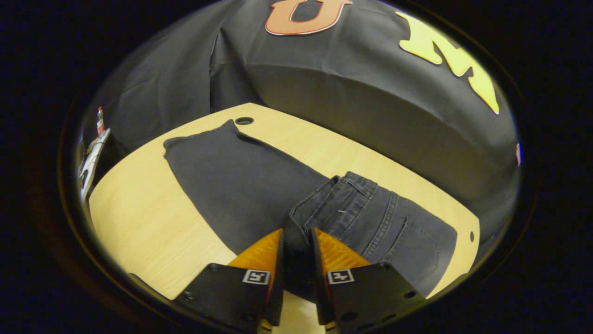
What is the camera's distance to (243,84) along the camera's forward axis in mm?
456

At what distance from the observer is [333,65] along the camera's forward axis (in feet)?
0.91

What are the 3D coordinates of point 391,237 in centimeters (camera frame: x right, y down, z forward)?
(13.6, 10.9, 16.1)

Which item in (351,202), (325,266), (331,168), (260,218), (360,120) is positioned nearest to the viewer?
(325,266)

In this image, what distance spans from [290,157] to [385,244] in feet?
0.74

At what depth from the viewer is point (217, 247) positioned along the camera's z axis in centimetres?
13.1

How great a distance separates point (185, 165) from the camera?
8.20 inches

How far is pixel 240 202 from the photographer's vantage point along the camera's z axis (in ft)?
0.60

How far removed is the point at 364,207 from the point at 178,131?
1.596ft

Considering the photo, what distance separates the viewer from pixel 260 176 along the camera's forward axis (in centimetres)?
22.6

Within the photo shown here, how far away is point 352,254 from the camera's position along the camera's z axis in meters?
0.09

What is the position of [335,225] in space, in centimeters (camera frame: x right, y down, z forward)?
(4.7, 7.7, 16.8)

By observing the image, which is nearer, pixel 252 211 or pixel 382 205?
pixel 252 211

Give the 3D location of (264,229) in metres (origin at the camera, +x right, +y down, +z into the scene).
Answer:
(-0.039, 0.079, 0.160)

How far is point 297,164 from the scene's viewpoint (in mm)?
259

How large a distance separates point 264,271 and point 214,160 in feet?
0.75

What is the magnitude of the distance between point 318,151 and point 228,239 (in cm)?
26.0

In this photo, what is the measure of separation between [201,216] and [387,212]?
27.2 centimetres

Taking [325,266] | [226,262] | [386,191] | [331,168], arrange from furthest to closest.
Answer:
[331,168], [386,191], [226,262], [325,266]

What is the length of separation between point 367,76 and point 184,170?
0.45 meters

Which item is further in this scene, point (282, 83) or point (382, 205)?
point (282, 83)

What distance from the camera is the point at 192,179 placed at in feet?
0.64

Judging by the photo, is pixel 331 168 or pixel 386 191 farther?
pixel 331 168
